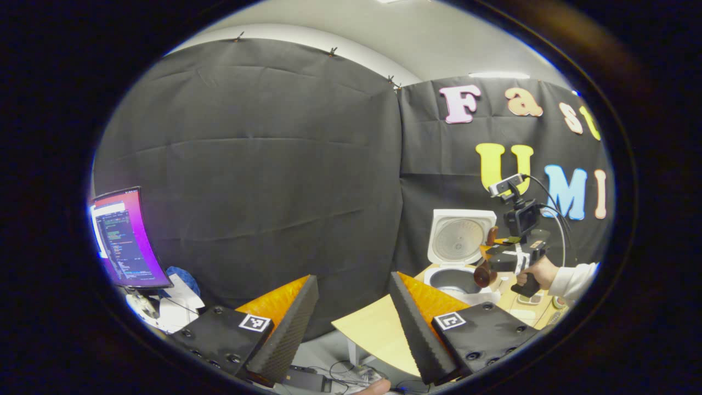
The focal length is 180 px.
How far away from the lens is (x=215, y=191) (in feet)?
1.680

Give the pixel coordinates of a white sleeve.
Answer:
[573, 277]

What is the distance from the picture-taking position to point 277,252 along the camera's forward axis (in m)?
0.685

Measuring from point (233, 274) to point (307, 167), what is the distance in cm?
64.2

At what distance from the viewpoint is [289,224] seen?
723 millimetres

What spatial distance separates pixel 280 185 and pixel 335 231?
39.0 centimetres

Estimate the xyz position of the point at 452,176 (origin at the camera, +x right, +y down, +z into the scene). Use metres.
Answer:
(0.633, -0.161, 0.950)

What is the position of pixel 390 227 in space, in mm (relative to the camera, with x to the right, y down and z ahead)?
(270, 216, 1169)

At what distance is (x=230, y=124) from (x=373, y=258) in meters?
1.148

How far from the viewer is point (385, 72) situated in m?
1.767

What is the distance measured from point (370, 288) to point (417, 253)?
1.460 ft

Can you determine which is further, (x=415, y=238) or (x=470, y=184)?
(x=415, y=238)

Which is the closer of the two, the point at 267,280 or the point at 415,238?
the point at 267,280

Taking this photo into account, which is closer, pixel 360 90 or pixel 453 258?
pixel 453 258

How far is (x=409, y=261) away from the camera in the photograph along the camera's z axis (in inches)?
48.07

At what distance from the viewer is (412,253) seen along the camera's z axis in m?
1.188

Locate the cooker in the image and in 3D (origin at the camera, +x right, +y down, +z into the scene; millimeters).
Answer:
[458,277], at (448, 367, 563)

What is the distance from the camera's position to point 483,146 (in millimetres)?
766

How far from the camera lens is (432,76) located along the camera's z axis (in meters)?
2.111
